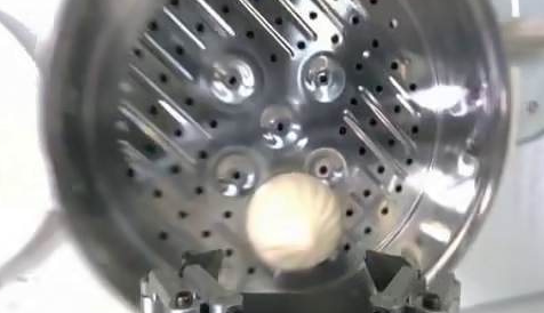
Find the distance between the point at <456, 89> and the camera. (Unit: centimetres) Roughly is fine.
Depth: 29 cm.
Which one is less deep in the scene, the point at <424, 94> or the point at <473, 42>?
I'd say the point at <473, 42>.
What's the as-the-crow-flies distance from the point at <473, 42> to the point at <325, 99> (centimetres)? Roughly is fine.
Around 11 cm.
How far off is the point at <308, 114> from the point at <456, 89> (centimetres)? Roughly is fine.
Around 12 cm, point to point.
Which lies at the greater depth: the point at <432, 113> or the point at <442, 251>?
I think the point at <432, 113>.
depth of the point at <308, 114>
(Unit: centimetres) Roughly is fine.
It's roughly 30 cm from the lens.
